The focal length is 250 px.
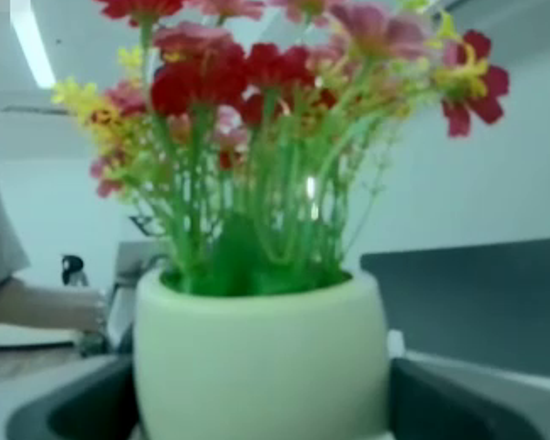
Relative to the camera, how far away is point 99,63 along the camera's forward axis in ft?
7.016

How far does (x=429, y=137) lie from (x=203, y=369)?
3.092 feet

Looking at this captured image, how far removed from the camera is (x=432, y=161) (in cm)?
76.9

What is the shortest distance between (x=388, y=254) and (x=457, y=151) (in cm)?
42.2

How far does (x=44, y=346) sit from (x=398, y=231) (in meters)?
4.118

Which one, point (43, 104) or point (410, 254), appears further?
point (43, 104)

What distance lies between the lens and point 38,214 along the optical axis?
2586 millimetres

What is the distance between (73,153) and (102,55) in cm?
170.3

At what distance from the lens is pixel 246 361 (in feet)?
0.173

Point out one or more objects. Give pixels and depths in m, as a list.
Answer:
- pot (261, 388): 0.052 m

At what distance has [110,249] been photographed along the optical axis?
116.88 inches

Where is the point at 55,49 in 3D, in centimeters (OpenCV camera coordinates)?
(-217.9, -181.0, 181.8)

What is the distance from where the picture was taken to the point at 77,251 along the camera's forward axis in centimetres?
274.6

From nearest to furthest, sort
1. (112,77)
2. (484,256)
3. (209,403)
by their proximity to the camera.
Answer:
(209,403)
(484,256)
(112,77)

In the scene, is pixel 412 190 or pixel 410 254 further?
pixel 412 190

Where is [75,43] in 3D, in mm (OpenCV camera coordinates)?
(-1883, -1785, 1807)

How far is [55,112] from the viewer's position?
9.725 ft

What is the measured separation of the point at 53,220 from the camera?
2678mm
